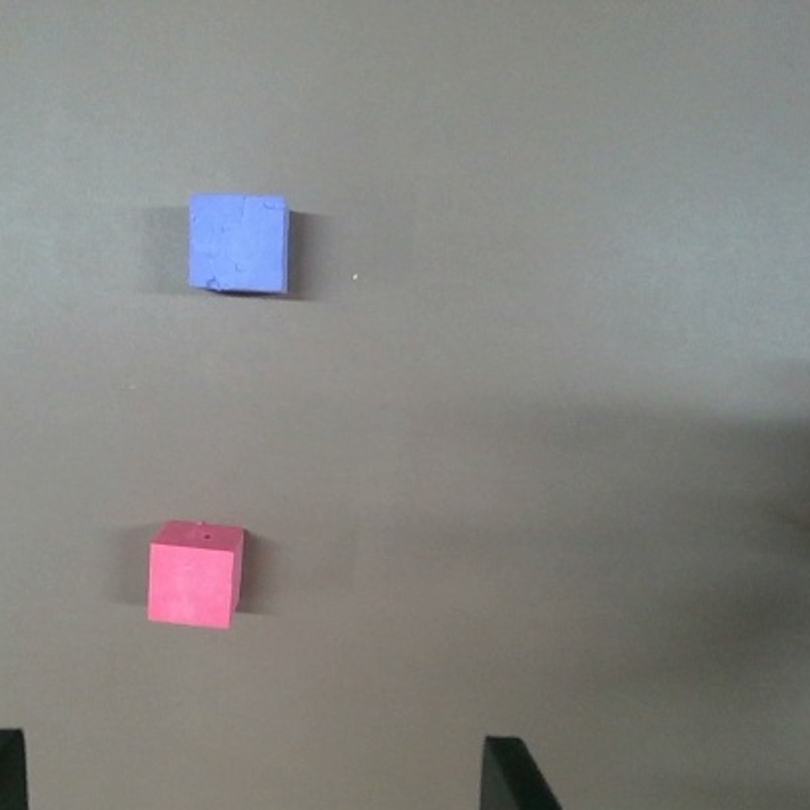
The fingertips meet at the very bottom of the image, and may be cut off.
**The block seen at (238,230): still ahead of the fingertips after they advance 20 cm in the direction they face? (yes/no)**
yes

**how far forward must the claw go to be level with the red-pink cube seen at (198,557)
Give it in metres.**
0.387 m

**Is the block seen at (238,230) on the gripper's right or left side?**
left

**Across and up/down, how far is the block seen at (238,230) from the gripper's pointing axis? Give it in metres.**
0.032 m to the left, 0.198 m up

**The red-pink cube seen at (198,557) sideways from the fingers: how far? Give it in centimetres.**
6.5 cm to the left

